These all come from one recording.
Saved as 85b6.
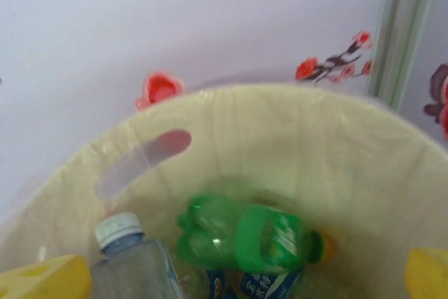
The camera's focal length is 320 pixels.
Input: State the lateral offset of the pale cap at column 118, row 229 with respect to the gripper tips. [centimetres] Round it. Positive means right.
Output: -9
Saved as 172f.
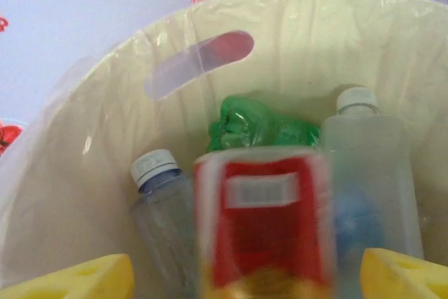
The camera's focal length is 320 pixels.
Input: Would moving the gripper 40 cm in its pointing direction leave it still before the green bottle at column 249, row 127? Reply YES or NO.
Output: NO
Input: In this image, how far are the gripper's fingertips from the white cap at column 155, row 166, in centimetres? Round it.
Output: 15
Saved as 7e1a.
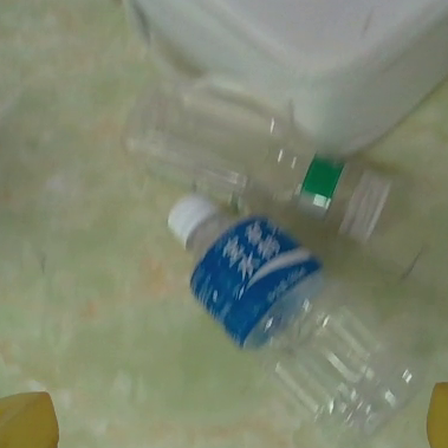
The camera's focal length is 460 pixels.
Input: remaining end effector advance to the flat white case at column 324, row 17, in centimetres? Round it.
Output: 20
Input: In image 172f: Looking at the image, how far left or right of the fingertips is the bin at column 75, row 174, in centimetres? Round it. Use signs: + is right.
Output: -9
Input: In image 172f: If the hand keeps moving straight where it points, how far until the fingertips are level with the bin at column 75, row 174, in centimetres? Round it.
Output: 8
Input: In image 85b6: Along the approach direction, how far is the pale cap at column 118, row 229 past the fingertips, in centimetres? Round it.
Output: 12
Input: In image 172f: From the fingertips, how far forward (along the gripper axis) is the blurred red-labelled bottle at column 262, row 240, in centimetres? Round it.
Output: 2
